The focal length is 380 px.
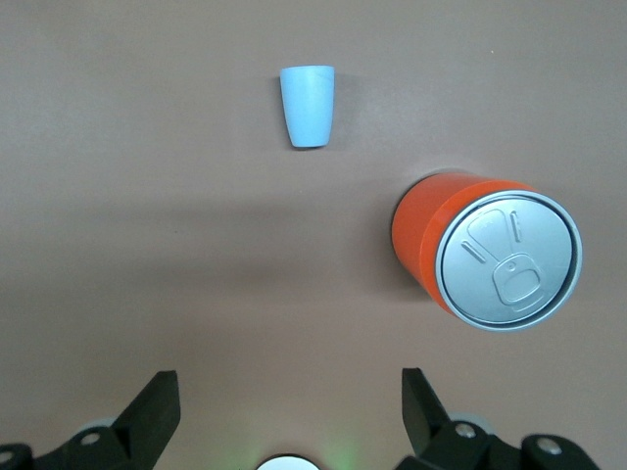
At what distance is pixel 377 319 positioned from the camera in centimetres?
65.2

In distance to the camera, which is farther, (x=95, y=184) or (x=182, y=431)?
(x=182, y=431)

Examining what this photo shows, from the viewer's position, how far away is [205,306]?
648 mm

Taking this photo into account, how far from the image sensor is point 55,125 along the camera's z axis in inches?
23.04

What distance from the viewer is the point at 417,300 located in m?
0.644

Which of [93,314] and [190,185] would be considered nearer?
[190,185]

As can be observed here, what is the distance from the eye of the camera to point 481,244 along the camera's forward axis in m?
0.416

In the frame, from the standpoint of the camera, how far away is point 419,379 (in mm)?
144

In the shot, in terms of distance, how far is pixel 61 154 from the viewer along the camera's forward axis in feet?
1.949

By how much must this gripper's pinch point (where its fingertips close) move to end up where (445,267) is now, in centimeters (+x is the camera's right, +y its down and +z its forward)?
(15.5, -2.5, 25.8)

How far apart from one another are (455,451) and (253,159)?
54.8 centimetres

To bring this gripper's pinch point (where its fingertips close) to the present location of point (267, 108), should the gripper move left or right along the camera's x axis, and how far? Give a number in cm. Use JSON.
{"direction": "left", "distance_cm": 6.3}

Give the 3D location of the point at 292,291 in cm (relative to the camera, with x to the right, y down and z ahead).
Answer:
(-4.0, 9.3, 64.2)

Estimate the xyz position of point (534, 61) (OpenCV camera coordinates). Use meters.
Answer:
(0.328, -0.264, 0.564)

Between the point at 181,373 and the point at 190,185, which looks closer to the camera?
the point at 190,185

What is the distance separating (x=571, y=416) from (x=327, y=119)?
690mm

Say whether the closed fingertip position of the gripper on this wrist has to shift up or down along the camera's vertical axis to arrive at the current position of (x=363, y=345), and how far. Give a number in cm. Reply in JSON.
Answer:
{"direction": "down", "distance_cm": 13.0}

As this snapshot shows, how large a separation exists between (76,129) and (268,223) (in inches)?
13.09

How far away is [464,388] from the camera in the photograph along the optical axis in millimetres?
679

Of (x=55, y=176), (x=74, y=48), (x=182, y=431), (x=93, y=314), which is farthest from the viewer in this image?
(x=182, y=431)

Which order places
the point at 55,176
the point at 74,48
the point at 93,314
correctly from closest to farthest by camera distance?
the point at 74,48
the point at 55,176
the point at 93,314

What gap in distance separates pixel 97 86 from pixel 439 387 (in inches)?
29.74

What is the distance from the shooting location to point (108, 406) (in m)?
0.688

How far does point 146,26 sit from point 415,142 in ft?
1.443

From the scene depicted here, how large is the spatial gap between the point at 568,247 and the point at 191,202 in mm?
524

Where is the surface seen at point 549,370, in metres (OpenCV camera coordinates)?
(0.417, 0.240, 0.671)

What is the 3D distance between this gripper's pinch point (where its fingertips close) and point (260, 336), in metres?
0.515
